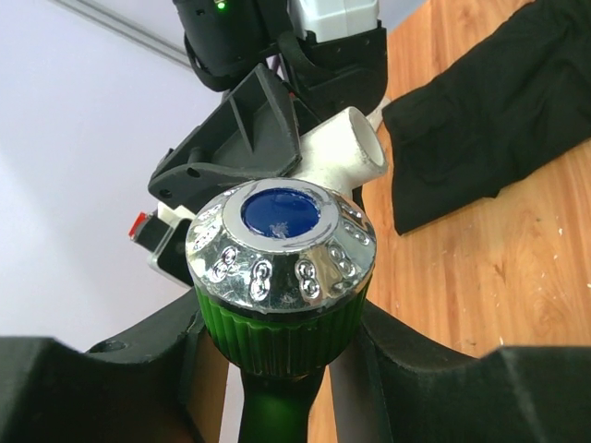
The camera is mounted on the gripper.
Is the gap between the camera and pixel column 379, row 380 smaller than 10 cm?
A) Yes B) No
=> A
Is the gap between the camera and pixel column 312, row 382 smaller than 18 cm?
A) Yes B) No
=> A
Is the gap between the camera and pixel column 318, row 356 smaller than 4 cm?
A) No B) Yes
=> A
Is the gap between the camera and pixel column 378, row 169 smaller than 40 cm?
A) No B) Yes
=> B
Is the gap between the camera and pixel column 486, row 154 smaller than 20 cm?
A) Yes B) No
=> B
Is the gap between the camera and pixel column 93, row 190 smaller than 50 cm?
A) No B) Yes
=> A
